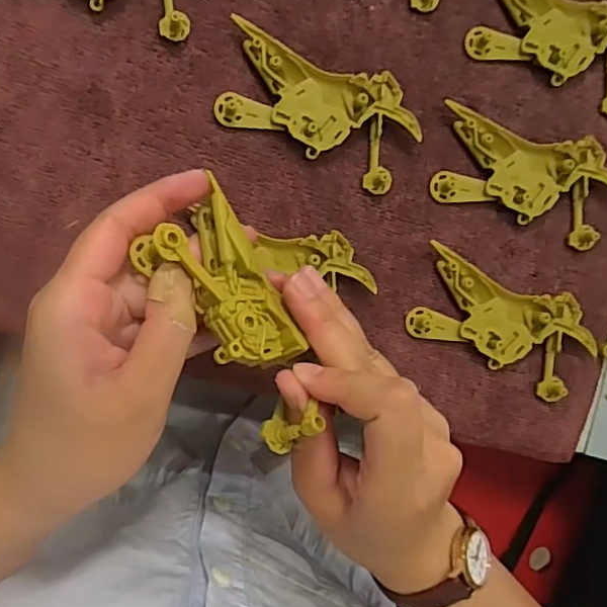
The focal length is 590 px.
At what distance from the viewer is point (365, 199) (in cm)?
31.6

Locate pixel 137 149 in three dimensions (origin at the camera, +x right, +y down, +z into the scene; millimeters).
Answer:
(-83, -76, 290)

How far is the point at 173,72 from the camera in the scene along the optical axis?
293mm

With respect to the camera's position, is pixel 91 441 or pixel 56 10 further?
pixel 56 10

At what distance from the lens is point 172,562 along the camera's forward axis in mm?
258

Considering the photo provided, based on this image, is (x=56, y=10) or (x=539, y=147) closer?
(x=56, y=10)

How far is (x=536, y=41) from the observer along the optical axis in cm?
32.5

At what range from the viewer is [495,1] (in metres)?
0.328

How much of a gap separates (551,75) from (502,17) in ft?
0.132

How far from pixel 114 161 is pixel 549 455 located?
28.7cm

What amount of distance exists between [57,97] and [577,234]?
0.920ft

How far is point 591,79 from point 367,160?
133mm

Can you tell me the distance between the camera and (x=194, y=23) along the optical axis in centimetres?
29.4

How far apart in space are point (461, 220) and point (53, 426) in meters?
0.234

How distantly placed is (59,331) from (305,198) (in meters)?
0.158

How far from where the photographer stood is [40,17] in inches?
11.01

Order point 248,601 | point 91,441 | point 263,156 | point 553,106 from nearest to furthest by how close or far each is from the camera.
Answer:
point 91,441
point 248,601
point 263,156
point 553,106

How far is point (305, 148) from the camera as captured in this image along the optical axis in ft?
0.999

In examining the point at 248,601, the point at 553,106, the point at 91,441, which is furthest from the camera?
the point at 553,106

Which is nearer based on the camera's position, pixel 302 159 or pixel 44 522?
pixel 44 522

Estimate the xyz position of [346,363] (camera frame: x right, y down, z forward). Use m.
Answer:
(0.016, 0.023, 0.222)

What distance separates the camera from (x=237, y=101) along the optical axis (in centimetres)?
29.7

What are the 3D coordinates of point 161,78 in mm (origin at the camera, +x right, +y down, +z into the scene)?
(-71, -111, 292)
